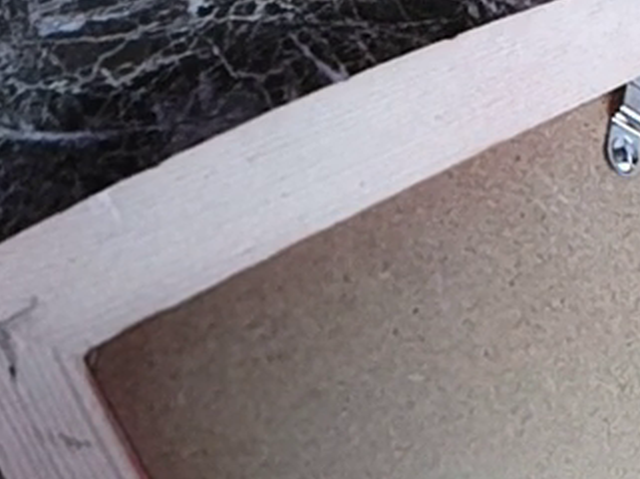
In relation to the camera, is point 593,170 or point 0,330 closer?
point 0,330

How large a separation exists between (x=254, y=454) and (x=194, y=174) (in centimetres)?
4.0

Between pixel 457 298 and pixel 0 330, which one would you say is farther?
pixel 457 298

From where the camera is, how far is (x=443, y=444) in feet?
0.325

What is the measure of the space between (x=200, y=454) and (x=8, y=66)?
6.3 centimetres

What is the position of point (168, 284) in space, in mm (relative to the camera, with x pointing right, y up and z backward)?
(-18, -5, -79)

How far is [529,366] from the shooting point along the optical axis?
0.104 metres

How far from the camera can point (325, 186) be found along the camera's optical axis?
85 millimetres

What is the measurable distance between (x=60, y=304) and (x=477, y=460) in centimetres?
6.6

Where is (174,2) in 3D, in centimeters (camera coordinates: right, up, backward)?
(-2.1, 3.7, -10.1)

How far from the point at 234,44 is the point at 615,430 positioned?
0.089 meters

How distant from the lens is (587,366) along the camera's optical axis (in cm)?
10.7

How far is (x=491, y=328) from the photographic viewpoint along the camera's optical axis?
0.338ft

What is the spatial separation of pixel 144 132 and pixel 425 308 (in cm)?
4.9

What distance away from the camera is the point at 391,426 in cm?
9.7

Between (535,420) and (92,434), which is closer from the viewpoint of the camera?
(92,434)

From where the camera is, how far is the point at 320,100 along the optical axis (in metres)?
0.087

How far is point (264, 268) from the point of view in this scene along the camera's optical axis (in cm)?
9.4

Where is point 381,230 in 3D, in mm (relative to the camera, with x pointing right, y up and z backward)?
(9, 1, -99)

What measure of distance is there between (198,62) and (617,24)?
0.224ft

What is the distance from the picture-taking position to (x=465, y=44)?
0.094 meters
